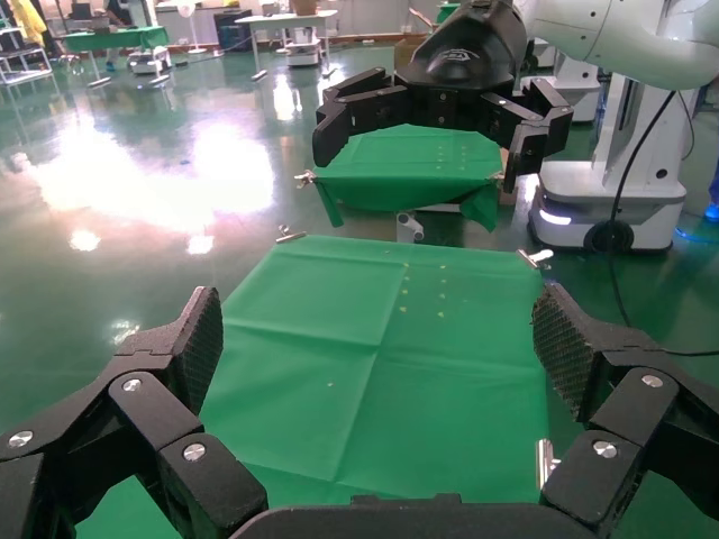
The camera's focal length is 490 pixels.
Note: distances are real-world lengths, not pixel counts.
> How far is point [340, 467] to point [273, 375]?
About 20.0 centimeters, straight-line.
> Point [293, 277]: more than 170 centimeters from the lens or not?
Nope.
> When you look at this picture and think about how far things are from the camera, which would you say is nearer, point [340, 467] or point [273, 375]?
point [340, 467]
